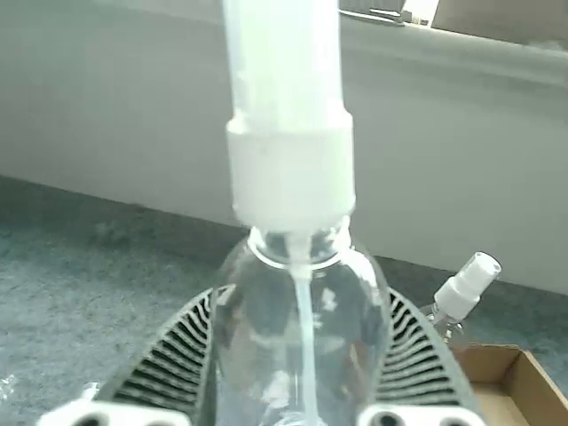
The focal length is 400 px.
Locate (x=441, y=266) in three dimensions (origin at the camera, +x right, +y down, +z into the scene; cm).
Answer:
(18.9, 6.8, 51.3)

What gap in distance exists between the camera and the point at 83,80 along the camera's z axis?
18.79 inches

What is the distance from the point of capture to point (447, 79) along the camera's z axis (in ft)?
1.364

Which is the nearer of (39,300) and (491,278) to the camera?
(491,278)

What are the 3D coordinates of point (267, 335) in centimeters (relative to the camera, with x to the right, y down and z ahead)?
(-0.5, 2.3, 7.6)

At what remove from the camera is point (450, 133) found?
1.443ft

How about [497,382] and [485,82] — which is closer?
[497,382]

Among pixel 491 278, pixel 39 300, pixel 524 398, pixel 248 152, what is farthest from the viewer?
pixel 39 300

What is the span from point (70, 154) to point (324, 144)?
1.816ft

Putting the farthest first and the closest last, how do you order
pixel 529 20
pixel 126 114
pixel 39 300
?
pixel 126 114 → pixel 529 20 → pixel 39 300

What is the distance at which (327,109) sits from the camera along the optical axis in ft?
0.199

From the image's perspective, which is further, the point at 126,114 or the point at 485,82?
the point at 126,114

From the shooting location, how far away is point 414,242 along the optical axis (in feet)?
1.654

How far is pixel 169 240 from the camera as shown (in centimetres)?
47.5

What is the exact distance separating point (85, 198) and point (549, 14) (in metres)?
0.580

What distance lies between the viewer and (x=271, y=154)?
0.204 feet

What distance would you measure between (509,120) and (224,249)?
346 millimetres

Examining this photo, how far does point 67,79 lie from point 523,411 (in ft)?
1.899

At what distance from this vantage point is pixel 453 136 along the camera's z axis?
441 millimetres

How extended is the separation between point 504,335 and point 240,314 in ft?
1.366

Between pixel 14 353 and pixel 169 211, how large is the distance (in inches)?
10.20

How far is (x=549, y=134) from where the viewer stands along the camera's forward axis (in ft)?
1.392

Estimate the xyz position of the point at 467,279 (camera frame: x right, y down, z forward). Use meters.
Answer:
(0.107, 0.040, 0.248)
